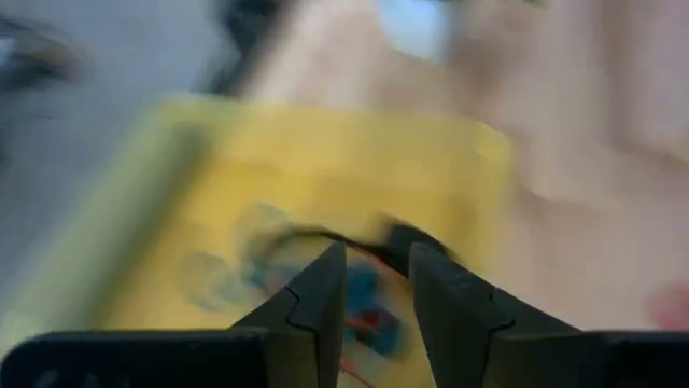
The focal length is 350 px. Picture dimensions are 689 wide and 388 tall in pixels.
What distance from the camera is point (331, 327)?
0.230 ft

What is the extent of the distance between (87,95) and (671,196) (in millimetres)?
2340

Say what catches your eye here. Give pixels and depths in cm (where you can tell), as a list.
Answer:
- dark rubber band (313, 233)
- bin (323, 162): 26.8 cm

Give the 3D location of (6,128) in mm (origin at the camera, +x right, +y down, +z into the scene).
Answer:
(-1825, -366, 1851)

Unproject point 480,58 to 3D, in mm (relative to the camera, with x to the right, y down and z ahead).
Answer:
(115, -119, 299)

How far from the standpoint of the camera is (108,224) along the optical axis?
0.24 m

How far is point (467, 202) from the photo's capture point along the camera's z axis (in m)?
0.23

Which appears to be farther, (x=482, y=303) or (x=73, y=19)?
(x=73, y=19)

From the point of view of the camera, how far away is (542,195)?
226mm

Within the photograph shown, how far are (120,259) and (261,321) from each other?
0.25 meters

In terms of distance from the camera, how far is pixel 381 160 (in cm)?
24.2

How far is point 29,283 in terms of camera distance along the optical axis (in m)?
0.21

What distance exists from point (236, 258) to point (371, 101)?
170 millimetres

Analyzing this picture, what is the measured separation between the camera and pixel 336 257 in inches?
3.68

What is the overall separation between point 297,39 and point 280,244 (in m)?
0.24

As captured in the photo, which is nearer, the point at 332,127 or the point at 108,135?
the point at 332,127

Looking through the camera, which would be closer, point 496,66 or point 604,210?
point 604,210

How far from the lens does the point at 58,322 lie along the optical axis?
0.23 m
